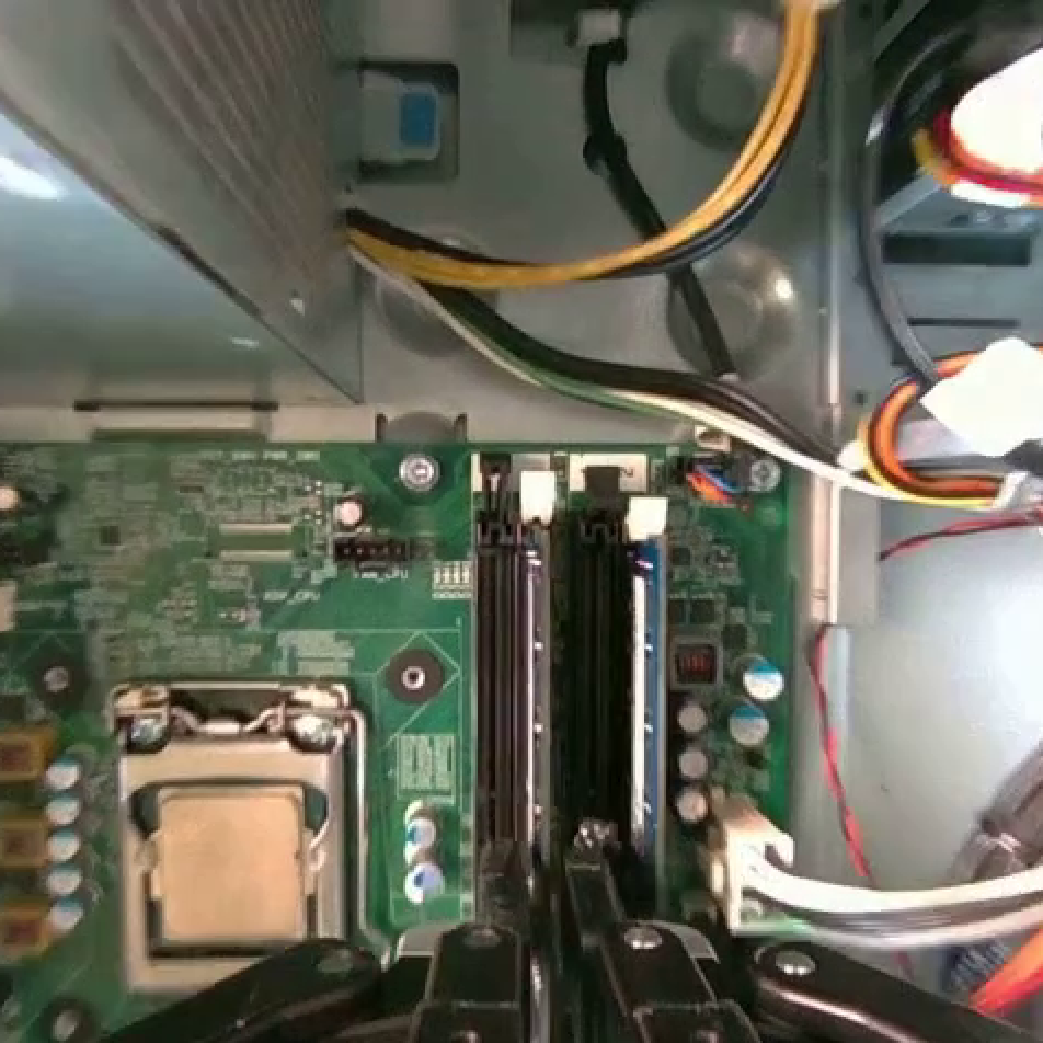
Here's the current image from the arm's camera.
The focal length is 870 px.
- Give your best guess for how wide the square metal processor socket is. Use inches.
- 1.2 inches
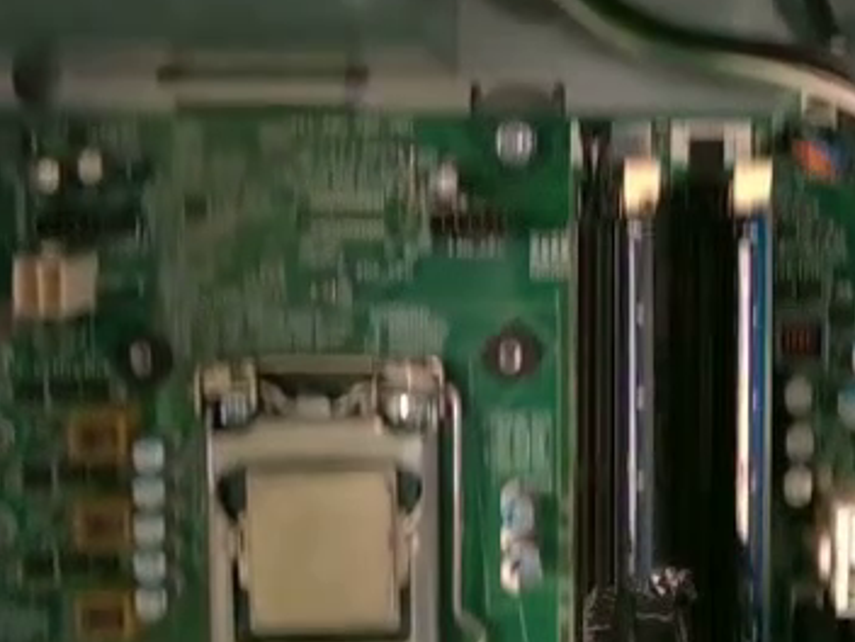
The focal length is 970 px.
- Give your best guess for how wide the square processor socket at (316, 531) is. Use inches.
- 1.2 inches
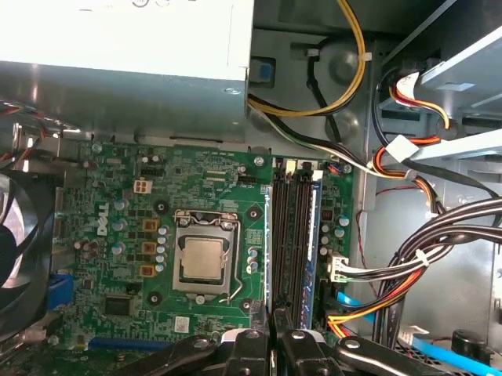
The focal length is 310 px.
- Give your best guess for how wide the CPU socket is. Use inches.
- 1.9 inches
